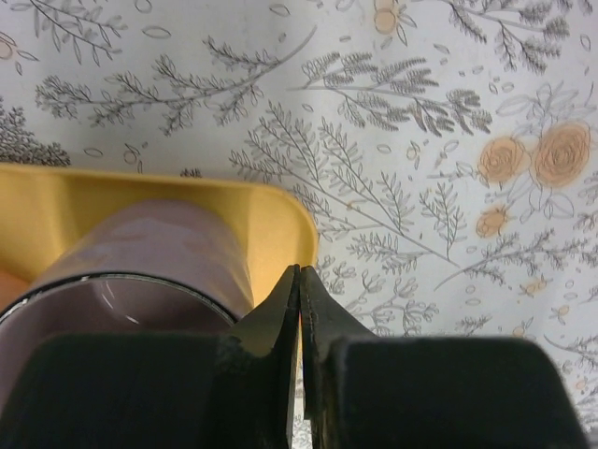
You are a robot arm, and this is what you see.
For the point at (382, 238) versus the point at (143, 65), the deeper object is the point at (382, 238).
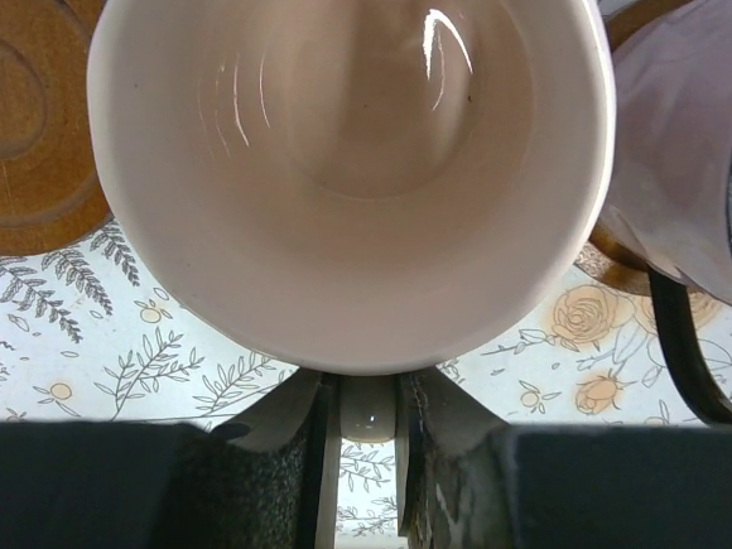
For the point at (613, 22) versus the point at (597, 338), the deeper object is the point at (597, 338).
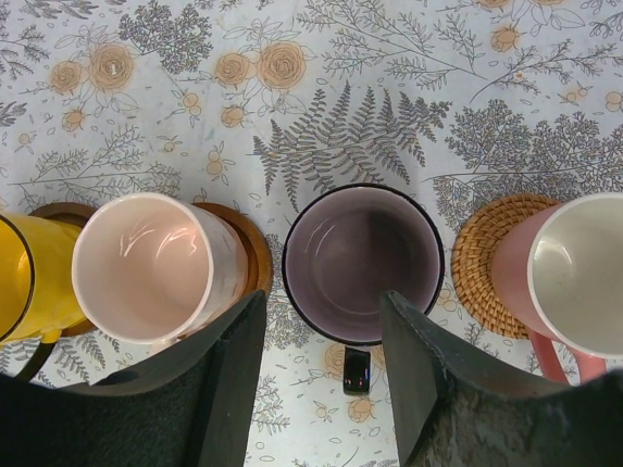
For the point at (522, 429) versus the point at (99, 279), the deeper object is the point at (99, 279).
